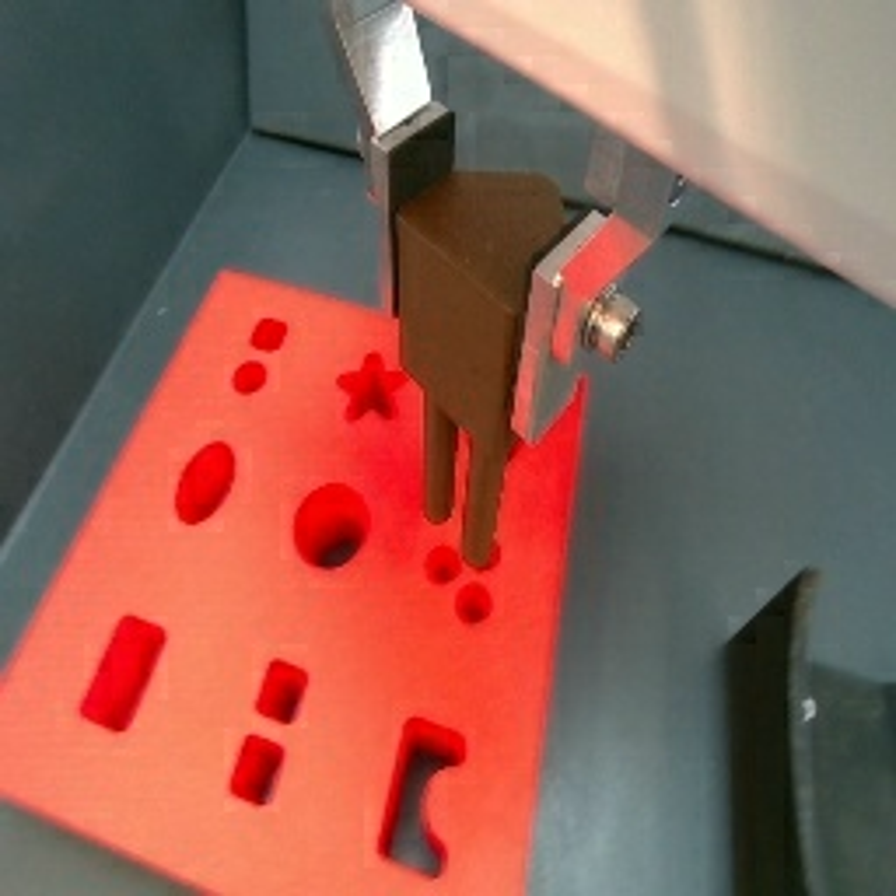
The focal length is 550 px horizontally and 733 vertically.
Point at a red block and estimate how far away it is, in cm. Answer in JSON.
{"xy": [239, 666], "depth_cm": 23.8}
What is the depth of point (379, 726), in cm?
22.9
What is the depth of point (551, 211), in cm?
13.5
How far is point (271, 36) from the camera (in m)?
0.453
